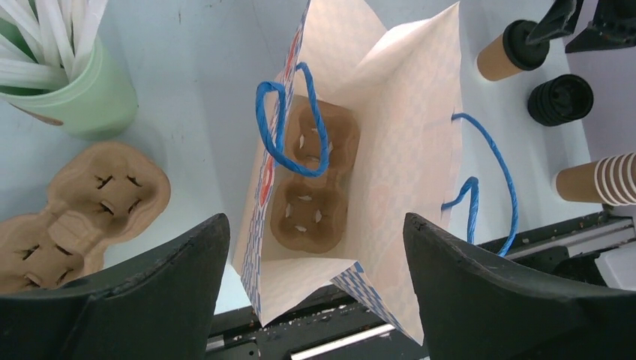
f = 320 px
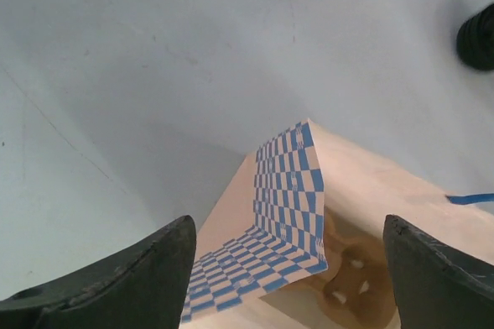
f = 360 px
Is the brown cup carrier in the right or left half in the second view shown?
Right.
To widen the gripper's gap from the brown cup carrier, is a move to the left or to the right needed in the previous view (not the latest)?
Right.
